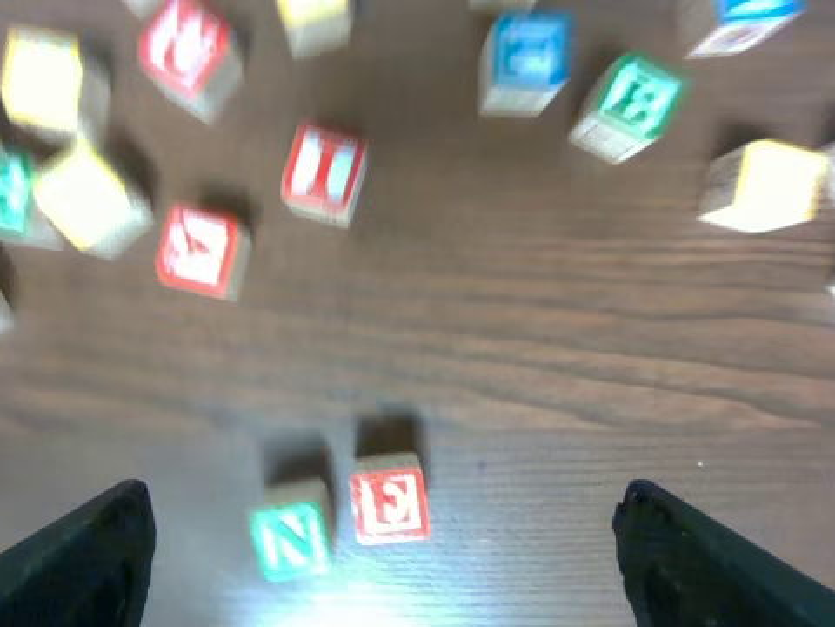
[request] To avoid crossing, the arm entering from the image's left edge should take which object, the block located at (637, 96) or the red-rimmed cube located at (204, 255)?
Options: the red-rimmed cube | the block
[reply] the red-rimmed cube
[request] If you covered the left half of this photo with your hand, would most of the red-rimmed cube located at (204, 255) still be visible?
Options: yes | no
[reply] no
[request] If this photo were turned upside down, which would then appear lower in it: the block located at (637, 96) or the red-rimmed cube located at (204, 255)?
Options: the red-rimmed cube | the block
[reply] the block
